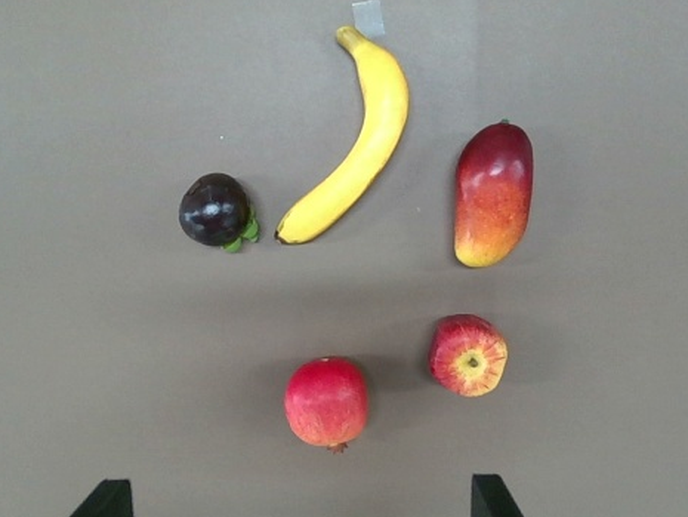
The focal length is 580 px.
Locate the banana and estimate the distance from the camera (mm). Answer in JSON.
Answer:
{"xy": [380, 134], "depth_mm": 477}

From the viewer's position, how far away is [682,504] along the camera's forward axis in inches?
22.31

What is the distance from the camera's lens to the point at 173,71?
50.4 centimetres

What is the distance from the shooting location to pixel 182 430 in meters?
0.569

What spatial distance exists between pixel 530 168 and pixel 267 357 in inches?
11.58

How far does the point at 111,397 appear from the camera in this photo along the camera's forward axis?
22.23 inches

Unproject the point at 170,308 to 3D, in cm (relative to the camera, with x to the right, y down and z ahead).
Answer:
(-16.5, 4.8, 54.5)

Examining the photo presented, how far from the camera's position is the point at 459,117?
0.505 metres

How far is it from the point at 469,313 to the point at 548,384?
0.105m

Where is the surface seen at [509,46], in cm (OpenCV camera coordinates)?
(14.1, -18.0, 49.2)

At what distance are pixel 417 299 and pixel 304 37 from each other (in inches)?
9.98

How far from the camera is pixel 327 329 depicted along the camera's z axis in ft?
1.785

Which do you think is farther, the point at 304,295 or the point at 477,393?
the point at 304,295

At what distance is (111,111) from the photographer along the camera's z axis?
51.2 cm

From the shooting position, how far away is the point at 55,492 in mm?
588

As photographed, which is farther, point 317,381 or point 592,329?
point 592,329

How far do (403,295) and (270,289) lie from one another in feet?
0.409

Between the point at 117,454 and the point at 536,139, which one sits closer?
the point at 536,139
